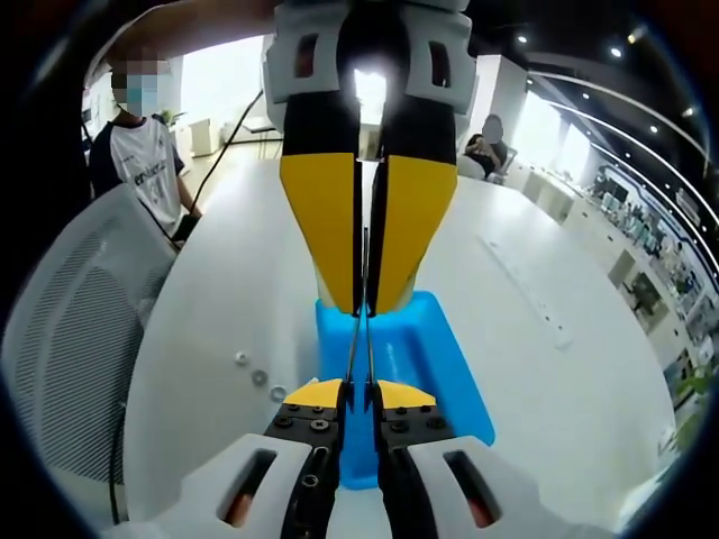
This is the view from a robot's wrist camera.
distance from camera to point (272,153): 3.053m
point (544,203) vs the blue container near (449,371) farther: point (544,203)
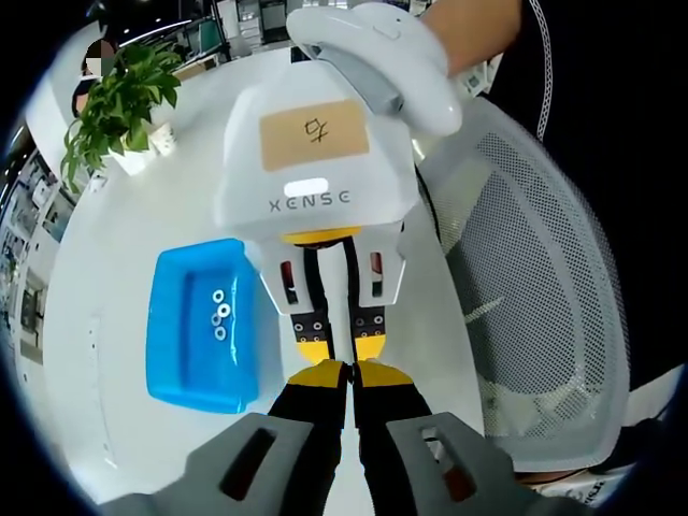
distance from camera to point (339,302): 0.235m
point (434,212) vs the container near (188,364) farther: point (434,212)
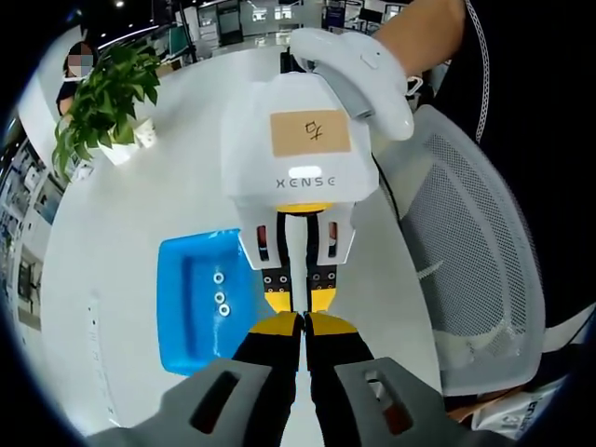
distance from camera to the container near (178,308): 0.206m
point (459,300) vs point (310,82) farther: point (459,300)
